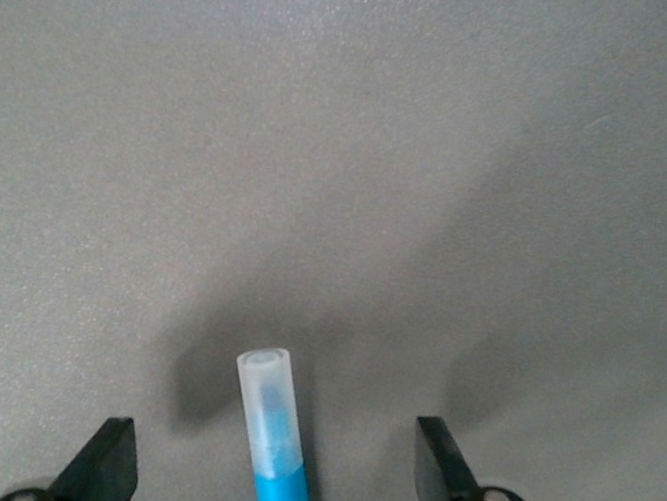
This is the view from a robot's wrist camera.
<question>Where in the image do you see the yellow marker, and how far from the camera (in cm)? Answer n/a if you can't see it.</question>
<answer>n/a</answer>
<question>Where in the image can you see a blue marker? Answer n/a if you can't see it.</question>
<answer>(x=279, y=472)</answer>
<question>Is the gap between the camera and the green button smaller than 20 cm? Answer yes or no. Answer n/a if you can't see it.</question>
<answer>n/a</answer>
